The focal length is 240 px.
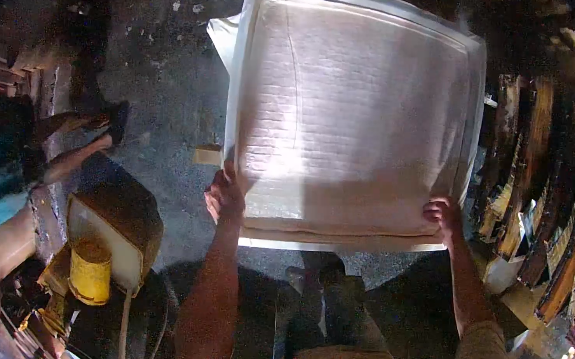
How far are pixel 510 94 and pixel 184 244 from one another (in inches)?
61.50

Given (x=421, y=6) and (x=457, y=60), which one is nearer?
(x=421, y=6)

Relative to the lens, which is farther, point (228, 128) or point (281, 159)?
point (281, 159)

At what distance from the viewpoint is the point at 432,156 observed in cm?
49.1

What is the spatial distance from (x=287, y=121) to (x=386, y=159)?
23.3 cm

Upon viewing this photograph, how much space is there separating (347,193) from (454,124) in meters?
0.318

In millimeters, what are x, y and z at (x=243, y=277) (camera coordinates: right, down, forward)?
(-251, 534, 1228)

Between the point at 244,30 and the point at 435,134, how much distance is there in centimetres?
47.2

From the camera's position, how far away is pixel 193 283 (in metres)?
1.270

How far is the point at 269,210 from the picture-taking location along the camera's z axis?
0.531 m

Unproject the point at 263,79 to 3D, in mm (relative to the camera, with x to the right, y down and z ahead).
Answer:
(-51, -198, 449)

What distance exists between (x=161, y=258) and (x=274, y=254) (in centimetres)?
67.8

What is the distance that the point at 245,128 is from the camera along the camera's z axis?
1.567 ft

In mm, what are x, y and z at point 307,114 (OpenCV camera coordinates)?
(39, -132, 475)

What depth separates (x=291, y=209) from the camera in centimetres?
53.3

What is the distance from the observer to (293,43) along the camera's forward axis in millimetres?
427

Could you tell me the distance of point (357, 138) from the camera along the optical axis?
49.0cm

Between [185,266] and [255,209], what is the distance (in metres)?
0.980

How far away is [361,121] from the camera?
47.9 cm

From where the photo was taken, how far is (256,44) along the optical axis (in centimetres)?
42.3
